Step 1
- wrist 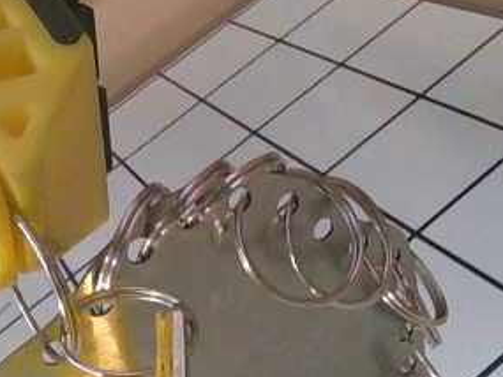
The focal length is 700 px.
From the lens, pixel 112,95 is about 79.5 cm away.
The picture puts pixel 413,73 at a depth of 58.3 cm.
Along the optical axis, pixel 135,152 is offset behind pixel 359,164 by 14.1 cm.
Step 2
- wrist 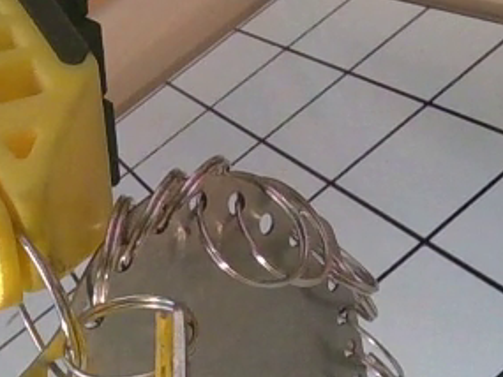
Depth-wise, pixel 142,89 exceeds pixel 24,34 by 67.9 cm.
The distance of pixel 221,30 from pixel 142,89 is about 11.6 cm.
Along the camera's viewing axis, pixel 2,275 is 9.0 cm out.
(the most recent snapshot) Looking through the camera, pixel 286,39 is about 72.6 cm away.
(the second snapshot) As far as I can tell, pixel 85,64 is 11.4 cm from the camera.
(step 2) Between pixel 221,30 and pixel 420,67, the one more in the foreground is pixel 420,67.
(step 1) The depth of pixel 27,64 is 10.9 cm.
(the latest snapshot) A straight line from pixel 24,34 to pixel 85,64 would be 1.3 cm long.
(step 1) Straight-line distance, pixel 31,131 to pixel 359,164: 45.0 cm.
